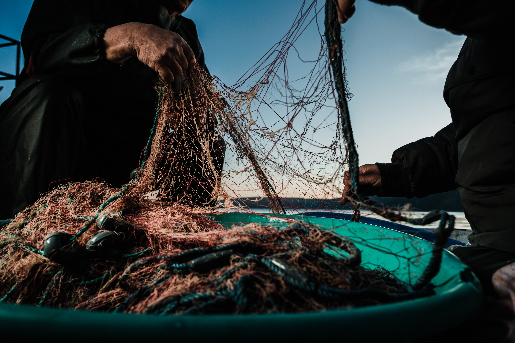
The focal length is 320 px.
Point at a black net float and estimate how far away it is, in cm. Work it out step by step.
Pixel: (60, 247)
Opposite edges: (43, 242), (80, 253)
Span in pixels = sqrt((80 - 43)^2 + (253 - 242)^2) = 39 px
True span: about 8.0 cm
Depth = focal length * true span / span in pixels = 320 * 8.0 / 39 = 65.6 cm
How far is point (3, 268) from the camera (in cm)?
71.4
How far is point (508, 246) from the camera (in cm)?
79.1
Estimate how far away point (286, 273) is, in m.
0.552
